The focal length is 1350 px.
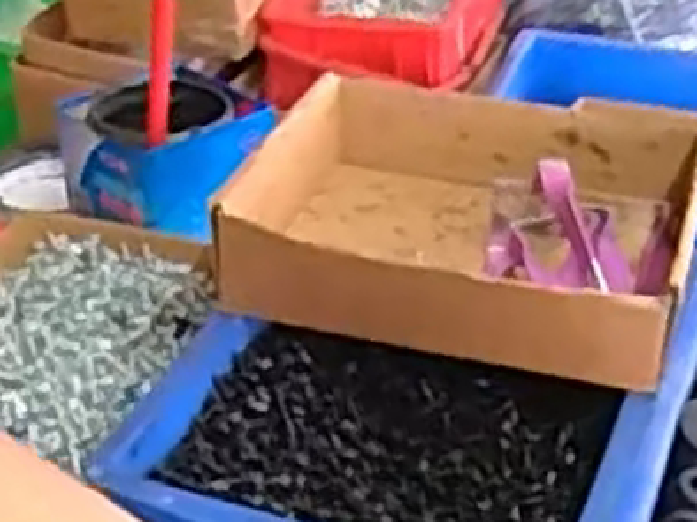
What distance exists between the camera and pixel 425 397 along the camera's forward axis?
0.64 m

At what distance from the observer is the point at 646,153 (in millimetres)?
716

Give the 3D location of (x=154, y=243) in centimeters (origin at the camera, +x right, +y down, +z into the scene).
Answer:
(-10.7, -0.9, 75.7)

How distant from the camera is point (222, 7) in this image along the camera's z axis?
89.3 centimetres

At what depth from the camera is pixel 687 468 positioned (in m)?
0.57

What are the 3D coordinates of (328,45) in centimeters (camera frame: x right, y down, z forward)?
(-1.3, -14.4, 91.7)

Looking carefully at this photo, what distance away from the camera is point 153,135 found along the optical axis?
0.77 meters

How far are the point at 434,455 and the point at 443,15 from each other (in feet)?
1.34

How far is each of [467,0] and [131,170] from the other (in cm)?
31.7

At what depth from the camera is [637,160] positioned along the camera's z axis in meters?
0.72

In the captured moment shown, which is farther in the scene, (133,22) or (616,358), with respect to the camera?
(133,22)

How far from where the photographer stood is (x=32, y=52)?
3.198 feet

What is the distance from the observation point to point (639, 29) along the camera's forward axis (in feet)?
3.27

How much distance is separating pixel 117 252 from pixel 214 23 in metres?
0.21

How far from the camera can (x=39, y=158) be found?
93.1 centimetres

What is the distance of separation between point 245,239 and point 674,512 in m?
0.22

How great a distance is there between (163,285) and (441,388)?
18.4 centimetres

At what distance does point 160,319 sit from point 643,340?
270 millimetres

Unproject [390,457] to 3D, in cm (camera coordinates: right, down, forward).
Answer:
(1.9, 9.0, 61.1)
